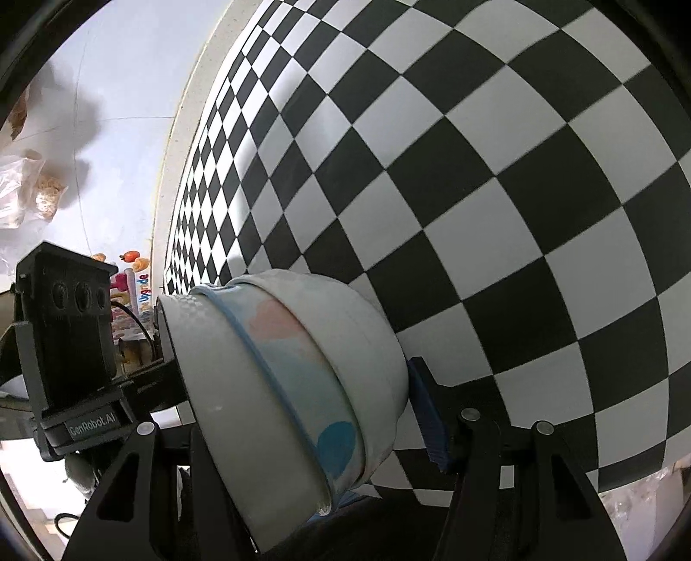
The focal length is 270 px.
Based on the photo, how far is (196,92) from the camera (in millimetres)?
259

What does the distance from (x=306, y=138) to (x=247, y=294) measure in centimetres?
11.1

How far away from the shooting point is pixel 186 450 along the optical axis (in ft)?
0.197

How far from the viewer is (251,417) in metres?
0.066

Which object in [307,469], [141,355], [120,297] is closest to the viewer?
[307,469]

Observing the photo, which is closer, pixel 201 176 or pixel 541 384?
pixel 541 384

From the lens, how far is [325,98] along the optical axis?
5.05 inches

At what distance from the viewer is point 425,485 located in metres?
0.130

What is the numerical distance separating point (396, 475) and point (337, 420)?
113 mm

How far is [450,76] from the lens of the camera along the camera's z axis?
0.078 metres

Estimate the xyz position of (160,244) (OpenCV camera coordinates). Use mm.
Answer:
(-471, -125, 555)

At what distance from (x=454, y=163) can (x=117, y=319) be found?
1.193 meters

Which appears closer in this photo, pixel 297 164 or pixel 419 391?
pixel 419 391

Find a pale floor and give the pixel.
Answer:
(120, 86)

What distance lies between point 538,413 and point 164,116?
526 mm

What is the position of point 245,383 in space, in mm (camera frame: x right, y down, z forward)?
(-29, 27, 70)

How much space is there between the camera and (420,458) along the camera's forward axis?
13.1 cm

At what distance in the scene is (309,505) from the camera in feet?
0.222
